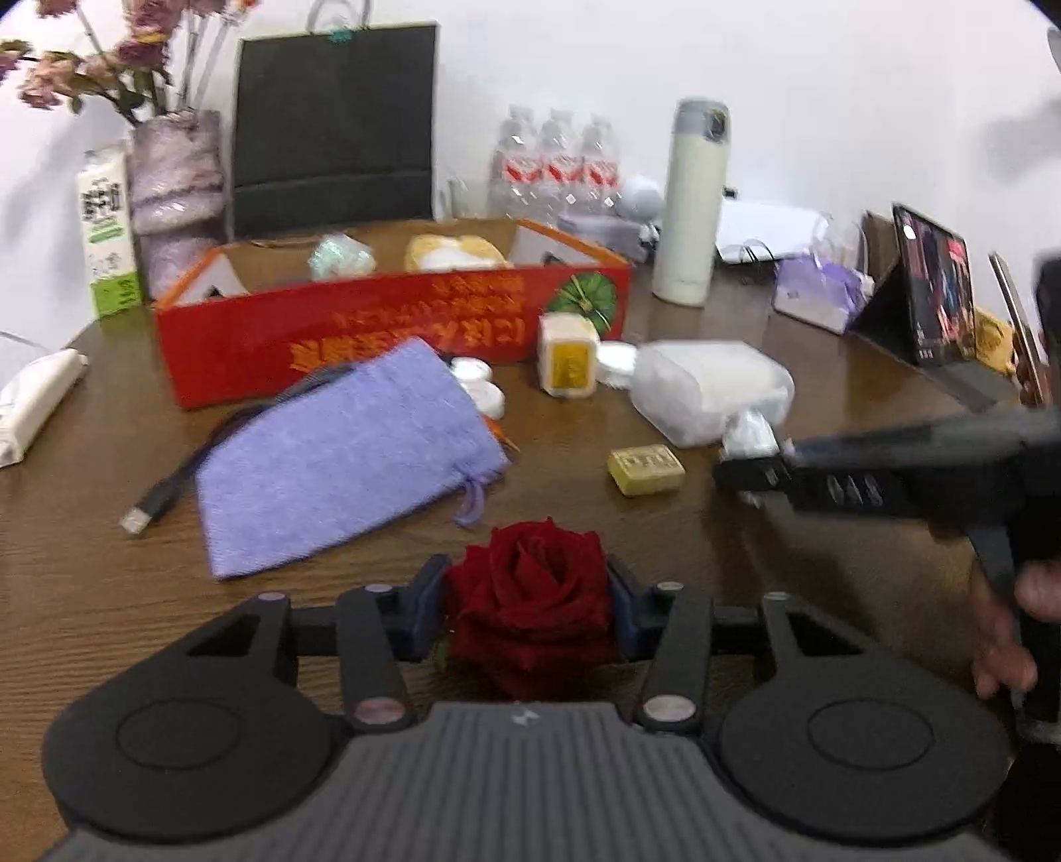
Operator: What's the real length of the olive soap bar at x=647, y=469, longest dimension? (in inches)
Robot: about 1.4 in
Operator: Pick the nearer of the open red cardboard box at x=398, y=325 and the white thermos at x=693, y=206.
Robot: the open red cardboard box
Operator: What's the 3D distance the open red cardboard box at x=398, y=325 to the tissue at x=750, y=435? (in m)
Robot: about 0.210 m
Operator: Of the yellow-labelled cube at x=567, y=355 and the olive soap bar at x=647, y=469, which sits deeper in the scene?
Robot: the yellow-labelled cube
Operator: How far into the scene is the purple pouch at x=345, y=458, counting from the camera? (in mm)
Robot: about 216 mm
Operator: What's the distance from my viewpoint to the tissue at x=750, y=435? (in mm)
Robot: about 226 mm
